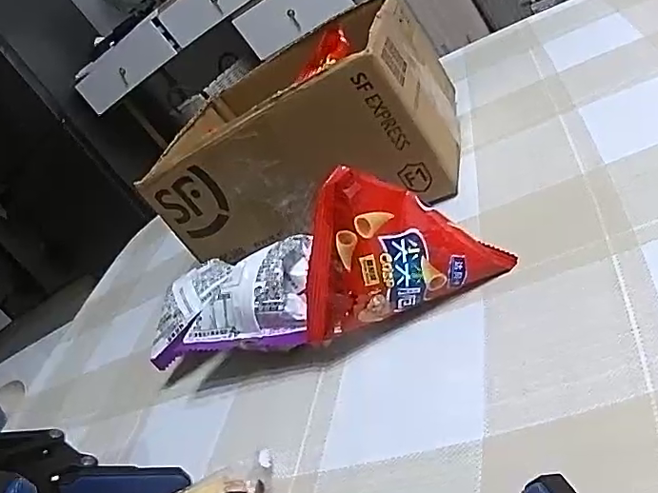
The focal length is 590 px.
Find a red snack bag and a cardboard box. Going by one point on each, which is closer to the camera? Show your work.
Red snack bag: pixel (386, 253), depth ≈ 28.2 cm
Cardboard box: pixel (238, 180), depth ≈ 38.8 cm
Compare the depths: 28.2 < 38.8
Answer: red snack bag
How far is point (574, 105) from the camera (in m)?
0.348
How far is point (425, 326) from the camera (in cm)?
28.9
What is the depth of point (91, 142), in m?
2.194
